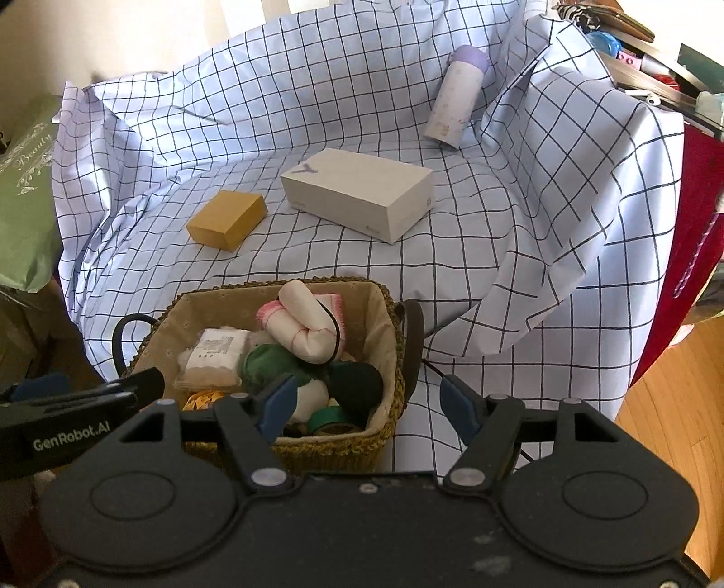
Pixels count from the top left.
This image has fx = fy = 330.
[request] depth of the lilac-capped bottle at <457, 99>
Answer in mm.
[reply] Approximately 451 millimeters.
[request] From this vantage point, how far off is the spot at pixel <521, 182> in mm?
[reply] Approximately 398 millimeters.
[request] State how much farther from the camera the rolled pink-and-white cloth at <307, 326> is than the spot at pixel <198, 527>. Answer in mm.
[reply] Approximately 231 millimeters.
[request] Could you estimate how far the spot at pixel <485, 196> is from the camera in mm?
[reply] Approximately 389 millimeters.
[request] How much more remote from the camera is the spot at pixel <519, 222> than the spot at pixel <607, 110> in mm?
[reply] Approximately 121 millimeters.
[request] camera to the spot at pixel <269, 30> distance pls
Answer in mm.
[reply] Approximately 445 millimeters.
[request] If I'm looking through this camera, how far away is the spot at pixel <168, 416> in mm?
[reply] Approximately 71 millimeters.
